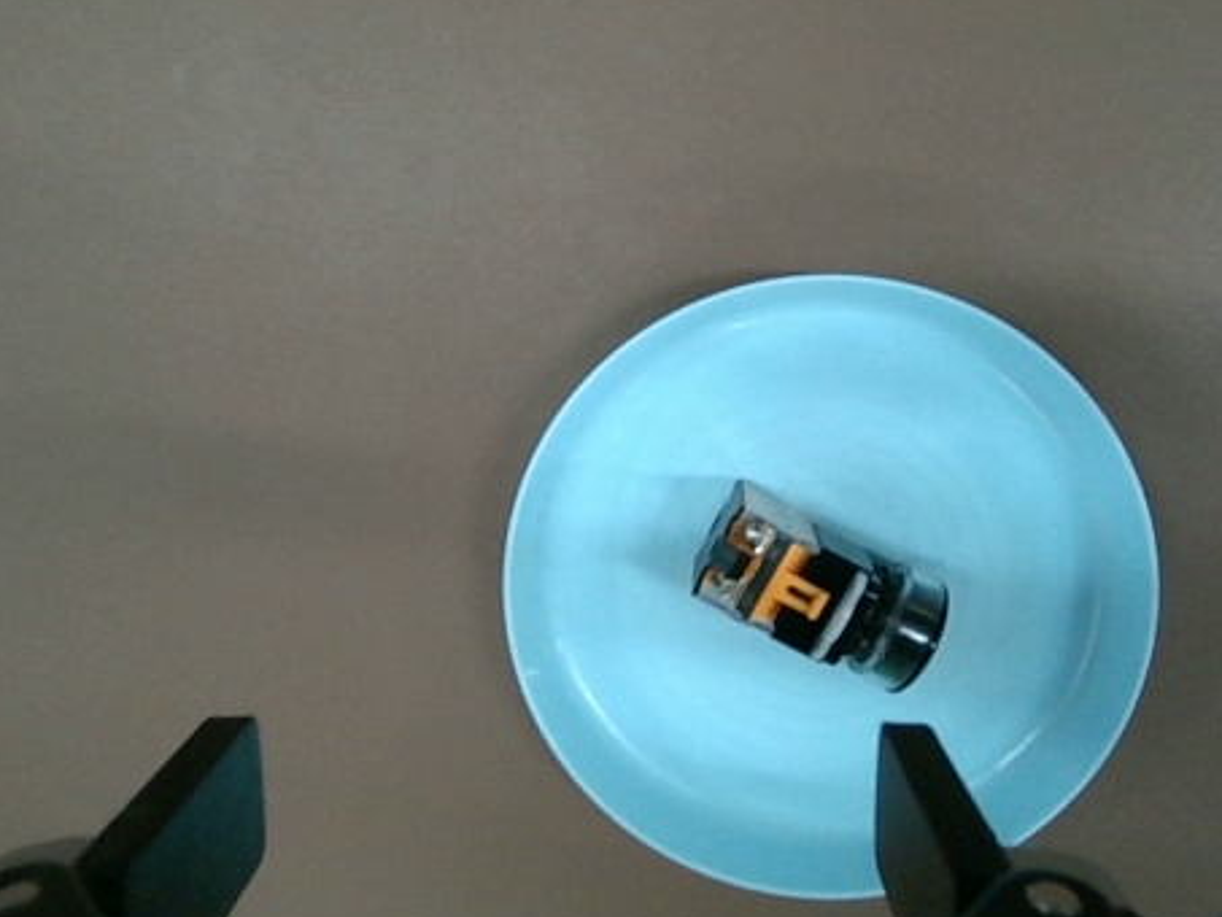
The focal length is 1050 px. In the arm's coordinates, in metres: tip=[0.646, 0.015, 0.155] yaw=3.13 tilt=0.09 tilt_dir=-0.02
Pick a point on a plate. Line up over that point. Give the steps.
Plate: pixel (627, 508)
Going straight down, the gripper lands at: (645, 543)
Gap right in the picture: about -0.005 m
Gap up in the picture: about 0.012 m
Picture right, in the arm's axes = (cos(yaw), sin(yaw)) = (cos(3.13), sin(3.13)) = (-1.000, 0.012)
Picture up, in the arm's axes = (-sin(yaw), cos(yaw)) = (-0.012, -1.000)
Move = gap right * picture right + gap up * picture up = -0.005 * (-1.000, 0.012) + 0.012 * (-0.012, -1.000) = (0.005, -0.012) m
Goal = tip + move = (0.646, 0.015) + (0.005, -0.012) = (0.651, 0.003) m
Length of the move = sqrt(0.005^2 + (-0.012)^2) = 0.013 m
Lined up before the move (within 0.02 m)? 0.013 < 0.02, so yes
